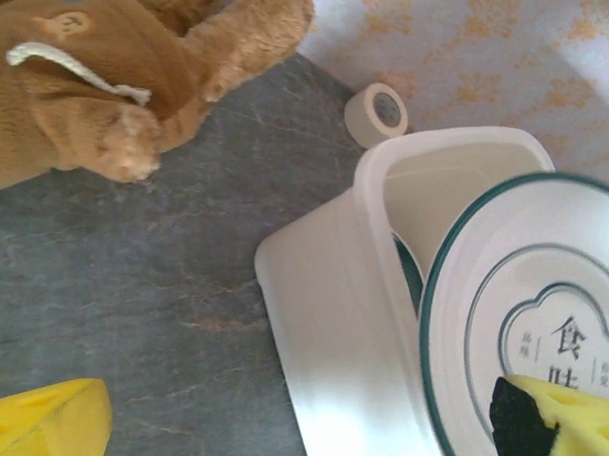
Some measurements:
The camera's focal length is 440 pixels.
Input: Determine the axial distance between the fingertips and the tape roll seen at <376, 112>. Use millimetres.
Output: Close to 426 millimetres.
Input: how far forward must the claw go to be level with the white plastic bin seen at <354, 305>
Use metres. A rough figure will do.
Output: Estimated 0.16 metres.
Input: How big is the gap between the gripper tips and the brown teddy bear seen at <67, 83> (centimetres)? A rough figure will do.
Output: Looks like 23 centimetres.
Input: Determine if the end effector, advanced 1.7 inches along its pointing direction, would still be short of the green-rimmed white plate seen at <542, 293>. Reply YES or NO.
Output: YES.
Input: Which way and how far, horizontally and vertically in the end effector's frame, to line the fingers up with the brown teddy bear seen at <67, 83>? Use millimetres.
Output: The alignment correction needed for the brown teddy bear seen at <67, 83> in the gripper's own frame is 131 millimetres to the left and 45 millimetres up.
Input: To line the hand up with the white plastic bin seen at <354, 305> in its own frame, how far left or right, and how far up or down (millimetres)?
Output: The alignment correction needed for the white plastic bin seen at <354, 305> in the gripper frame is 35 millimetres to the right and 87 millimetres down.
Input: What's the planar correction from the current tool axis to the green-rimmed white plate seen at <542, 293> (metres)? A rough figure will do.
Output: You'd move 0.12 metres to the right and 0.04 metres down.
